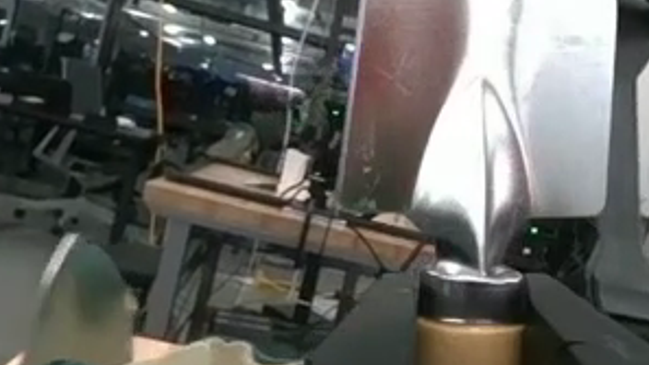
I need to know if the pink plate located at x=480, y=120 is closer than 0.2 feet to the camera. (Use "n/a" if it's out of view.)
n/a
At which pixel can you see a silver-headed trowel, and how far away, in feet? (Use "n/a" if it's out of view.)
x=488, y=9, 0.3 feet
